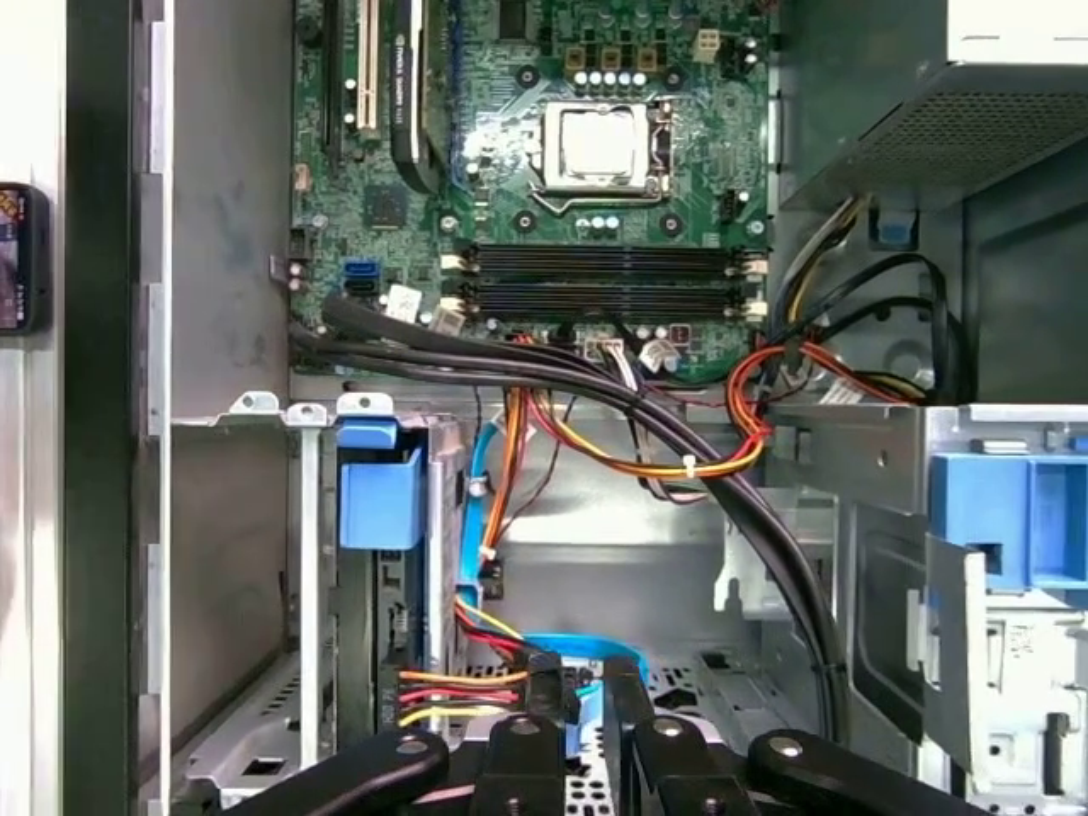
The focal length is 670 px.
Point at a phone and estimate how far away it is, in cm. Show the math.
Pixel: (24, 204)
Endpoints: (25, 186), (25, 334)
Size in pixels = 334 - 186 = 148 px
Real size ≈ 7.7 cm
Depth = focal length × real size / size in pixels = 670 × 7.7 / 148 = 34.9 cm
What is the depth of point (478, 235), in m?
0.34
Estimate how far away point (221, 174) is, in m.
0.28
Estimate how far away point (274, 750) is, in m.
0.23
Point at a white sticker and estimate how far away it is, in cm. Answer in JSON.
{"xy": [405, 298], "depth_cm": 27.7}
